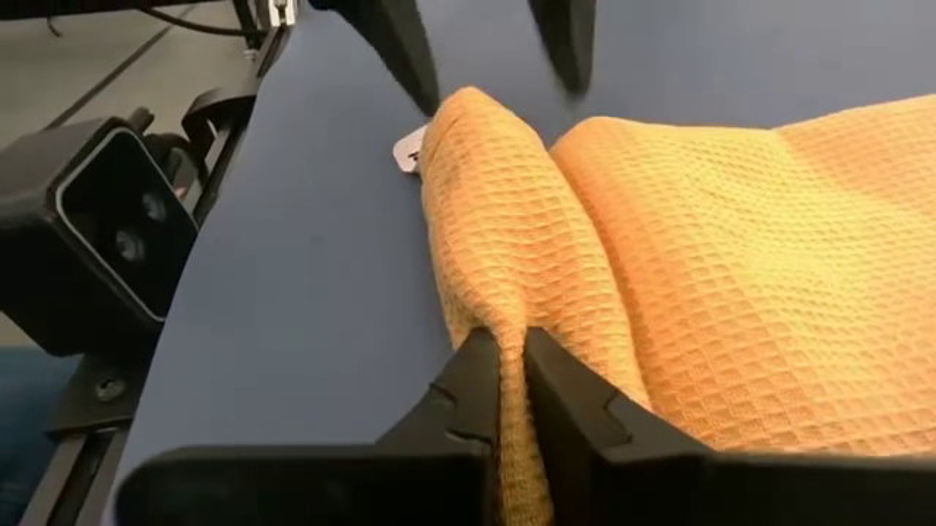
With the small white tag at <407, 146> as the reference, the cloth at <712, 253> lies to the right in the picture.
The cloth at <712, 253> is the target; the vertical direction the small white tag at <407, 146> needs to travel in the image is down.
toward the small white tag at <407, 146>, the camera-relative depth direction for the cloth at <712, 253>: farther
